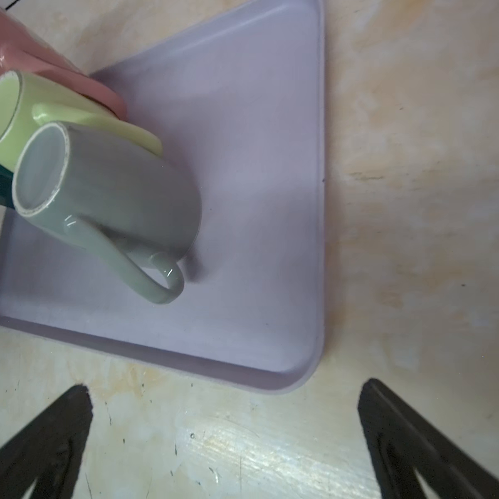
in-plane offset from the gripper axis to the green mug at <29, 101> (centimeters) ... left by 13.2 / up by 8.2
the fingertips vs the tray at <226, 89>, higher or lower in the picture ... lower
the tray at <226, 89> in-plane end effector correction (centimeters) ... left by 0.2 / up by 8.9
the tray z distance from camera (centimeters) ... 23.8
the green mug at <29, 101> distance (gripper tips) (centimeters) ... 21.0
